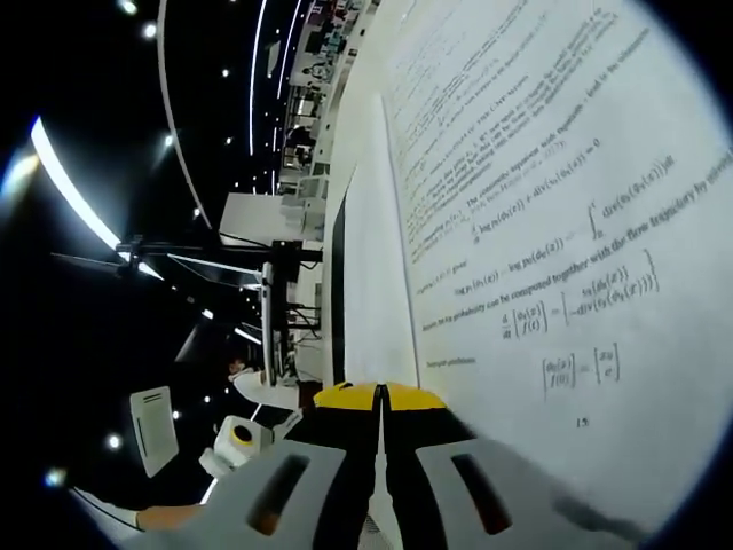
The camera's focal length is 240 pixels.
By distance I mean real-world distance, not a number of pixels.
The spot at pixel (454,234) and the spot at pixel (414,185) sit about 4.8 cm from each other.
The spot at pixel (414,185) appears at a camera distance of 11.9 cm.
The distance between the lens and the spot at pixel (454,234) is 8.6 cm.
